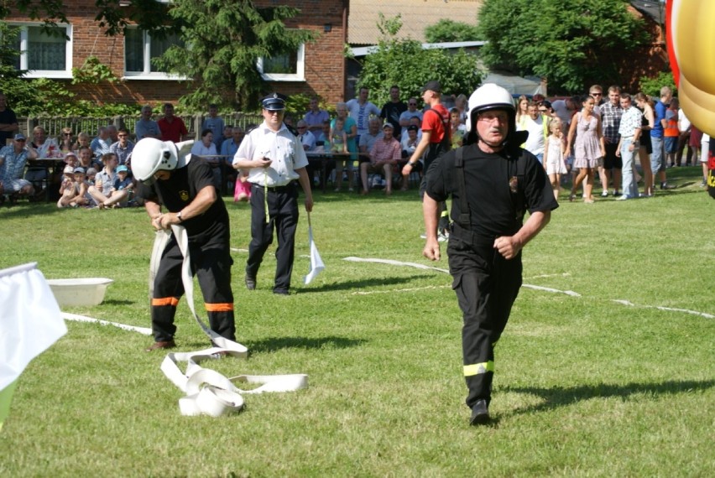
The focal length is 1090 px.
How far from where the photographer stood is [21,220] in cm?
1903

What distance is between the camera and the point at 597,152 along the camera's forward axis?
68.4ft

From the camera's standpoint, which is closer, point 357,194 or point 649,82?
point 357,194

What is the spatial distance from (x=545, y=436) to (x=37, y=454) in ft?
8.97

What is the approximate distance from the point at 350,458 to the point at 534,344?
347cm

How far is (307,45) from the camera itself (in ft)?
122

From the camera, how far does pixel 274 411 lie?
6574mm

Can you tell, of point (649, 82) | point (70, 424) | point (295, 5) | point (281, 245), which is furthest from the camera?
point (649, 82)

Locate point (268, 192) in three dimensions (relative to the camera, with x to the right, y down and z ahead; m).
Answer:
(-0.97, -0.51, 11.83)

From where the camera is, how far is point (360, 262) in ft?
46.5

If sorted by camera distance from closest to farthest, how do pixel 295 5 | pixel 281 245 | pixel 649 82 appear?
pixel 281 245 → pixel 295 5 → pixel 649 82

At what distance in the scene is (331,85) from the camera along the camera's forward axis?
37.5 metres

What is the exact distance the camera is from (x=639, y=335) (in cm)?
911

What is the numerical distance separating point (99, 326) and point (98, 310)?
113 cm

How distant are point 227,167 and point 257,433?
1763 centimetres

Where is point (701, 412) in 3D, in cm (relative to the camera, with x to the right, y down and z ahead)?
(207, 104, 655)

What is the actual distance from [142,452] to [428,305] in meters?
5.46

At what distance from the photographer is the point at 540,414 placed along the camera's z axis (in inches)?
255

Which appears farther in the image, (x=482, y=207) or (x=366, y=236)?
(x=366, y=236)

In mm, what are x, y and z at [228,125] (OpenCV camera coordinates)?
(-3350, -2957, 28312)

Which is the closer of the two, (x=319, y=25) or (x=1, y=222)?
(x=1, y=222)

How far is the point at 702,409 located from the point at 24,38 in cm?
3143

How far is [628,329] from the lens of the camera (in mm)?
9398
